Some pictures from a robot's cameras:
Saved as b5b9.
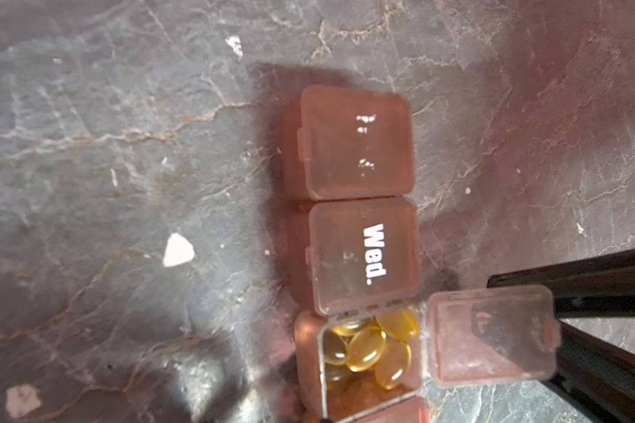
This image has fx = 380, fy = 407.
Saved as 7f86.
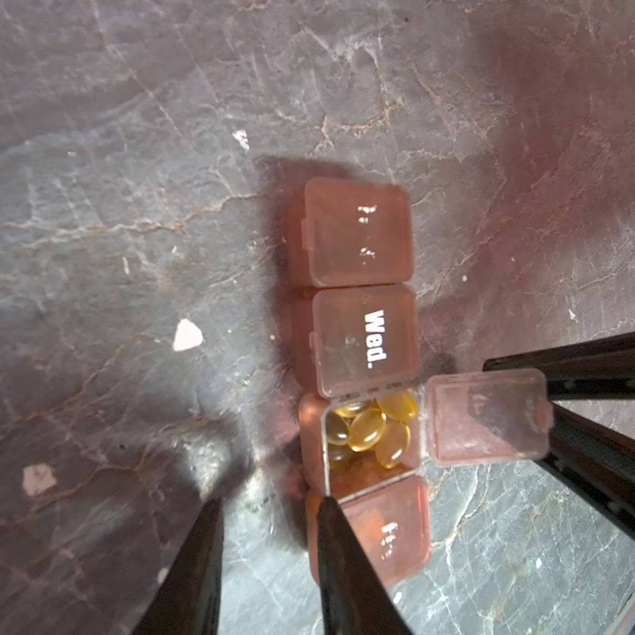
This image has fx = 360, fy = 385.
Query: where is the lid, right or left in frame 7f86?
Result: Right.
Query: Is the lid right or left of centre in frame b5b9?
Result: Right.
